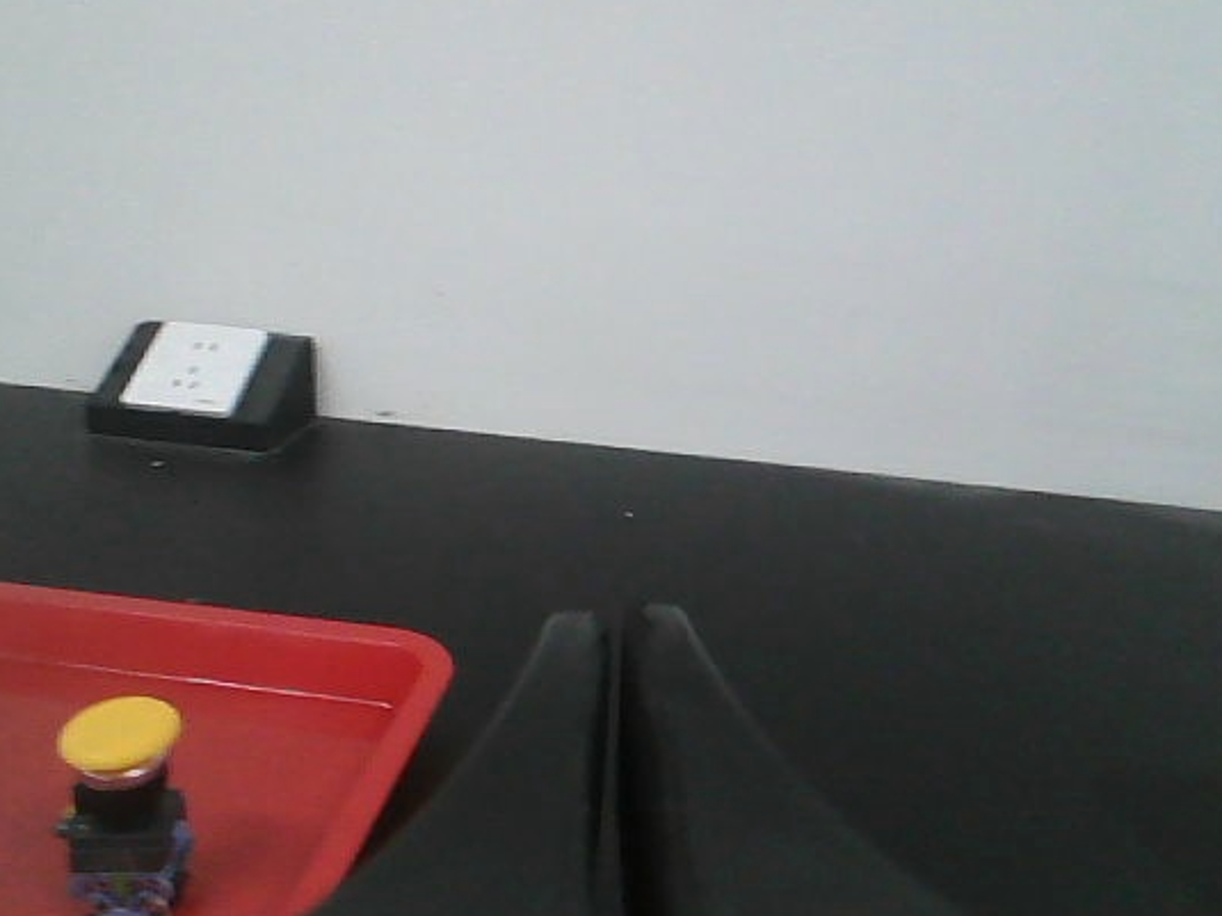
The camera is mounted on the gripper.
1. gripper aperture needed for the yellow-capped push-button switch, in meters?
0.040 m
2. Work out how far the yellow-capped push-button switch is from the camera's viewpoint. Give it in meters.
0.395 m
3. Find the distance between the shallow red rectangular plastic tray and the camera. Give it in meters.
0.540 m
